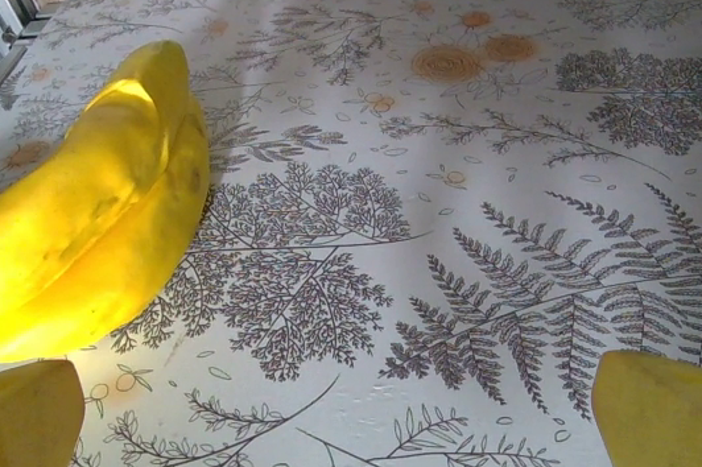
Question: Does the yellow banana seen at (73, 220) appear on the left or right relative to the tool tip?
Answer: For the yellow banana seen at (73, 220), it's left.

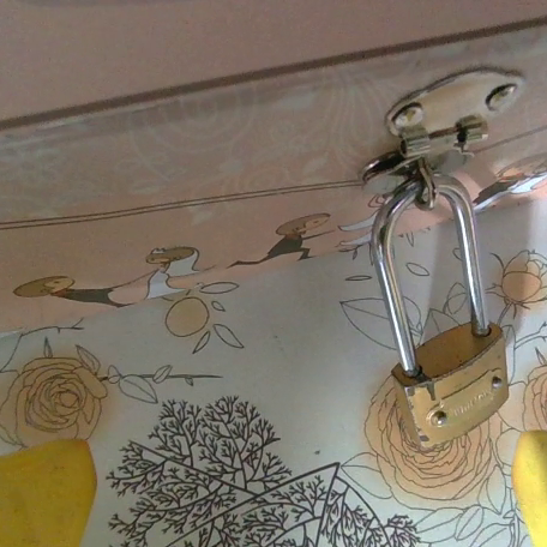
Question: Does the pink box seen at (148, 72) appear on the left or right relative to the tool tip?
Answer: For the pink box seen at (148, 72), it's left.

